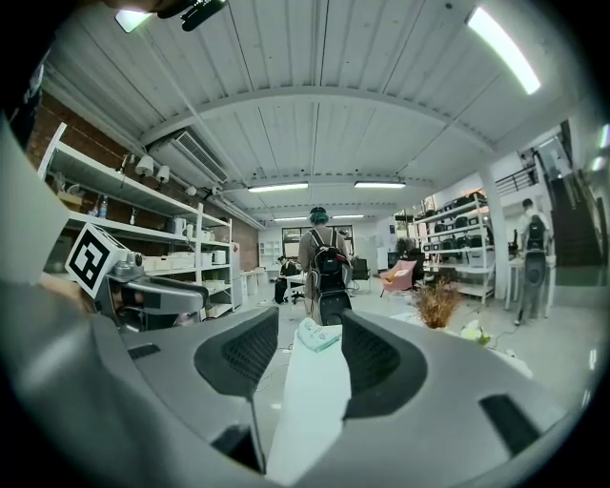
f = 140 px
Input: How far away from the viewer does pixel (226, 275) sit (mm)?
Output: 2834 millimeters
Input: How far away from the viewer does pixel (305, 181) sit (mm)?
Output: 2667 millimeters
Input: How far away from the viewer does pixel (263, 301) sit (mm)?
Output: 3521 millimeters
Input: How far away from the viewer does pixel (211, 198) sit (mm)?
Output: 2853 millimeters
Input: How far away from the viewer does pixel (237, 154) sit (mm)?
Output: 2136 millimeters
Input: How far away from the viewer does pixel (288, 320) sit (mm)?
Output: 2385 millimeters
